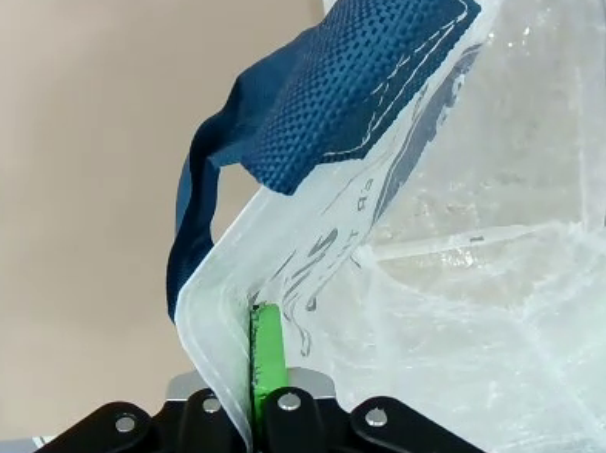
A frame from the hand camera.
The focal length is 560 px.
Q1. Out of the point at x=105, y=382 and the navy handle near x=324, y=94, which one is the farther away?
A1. the point at x=105, y=382

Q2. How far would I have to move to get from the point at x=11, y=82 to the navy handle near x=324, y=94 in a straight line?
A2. 31.9 cm

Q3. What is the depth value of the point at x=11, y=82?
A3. 33.6 cm

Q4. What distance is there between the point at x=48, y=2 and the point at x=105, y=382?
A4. 29.4 cm

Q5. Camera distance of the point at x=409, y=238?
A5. 29.5 cm

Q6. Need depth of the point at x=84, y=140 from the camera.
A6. 35.5 cm

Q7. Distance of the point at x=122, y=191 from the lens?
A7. 36.9 cm

